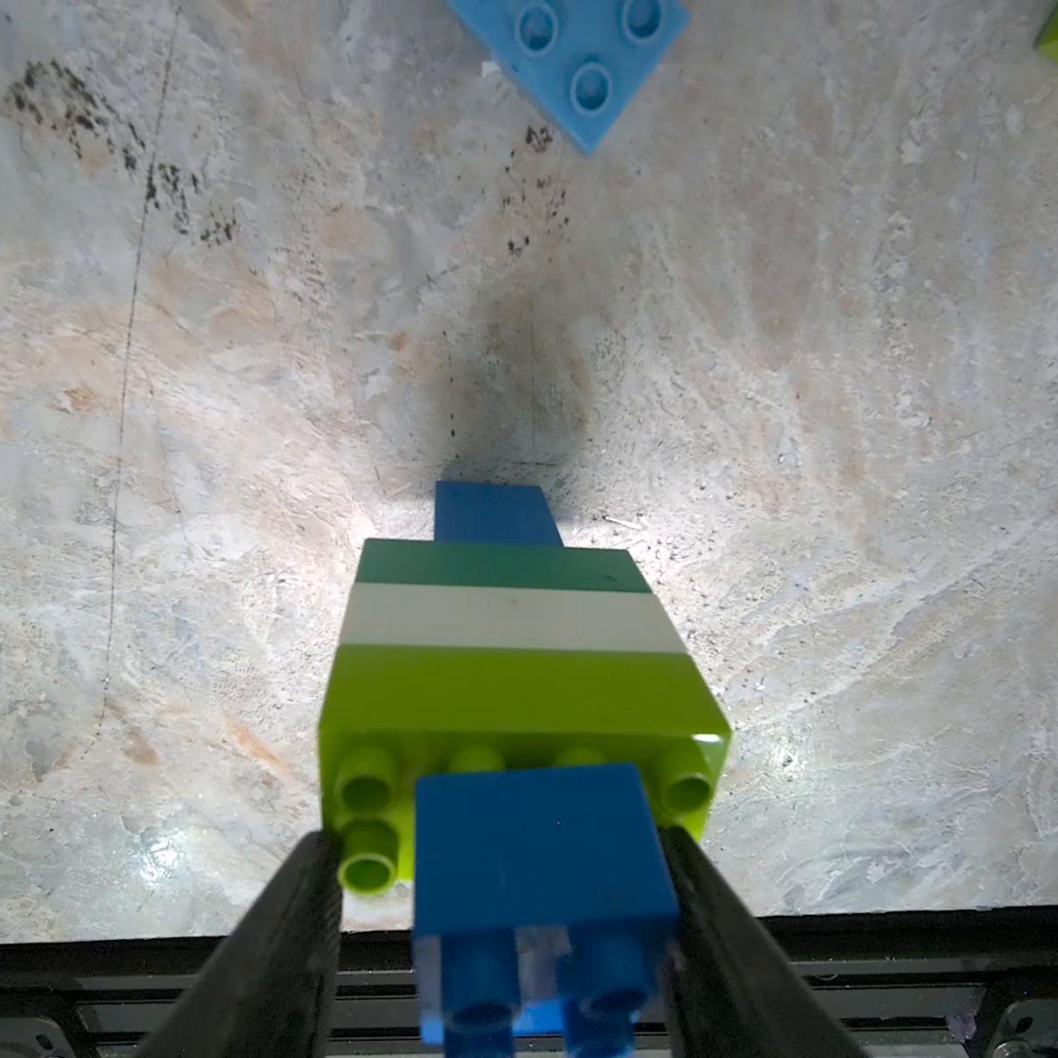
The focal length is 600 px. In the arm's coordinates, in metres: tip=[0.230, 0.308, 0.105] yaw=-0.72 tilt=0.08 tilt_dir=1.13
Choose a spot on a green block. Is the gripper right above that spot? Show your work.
Green block: at (515, 681)
Going straight down, the gripper lands at: (496, 564)
Gap right in the image ≈ 0.004 m
Gap up in the image ≈ 0.023 m (measured parallel to the ground, though from here the point appears below the landing spot)
Image right, in the arm's axes = (cos(yaw), sin(yaw)) = (cos(-0.72), sin(-0.72)) = (0.752, -0.659)
Image up, in the arm's axes = (-sin(yaw), cos(yaw)) = (0.659, 0.752)
Move = gap right · image right + gap up · image up = 0.004 · (0.752, -0.659) + 0.023 · (0.659, 0.752) = (0.018, 0.015) m
New position = tip + move = (0.230, 0.308) + (0.018, 0.015) = (0.248, 0.323) m
Distance to move = √(0.018² + 0.015²) = 0.023 m
Lined up (within 0.02 m)? 0.023 ≥ 0.02, so no
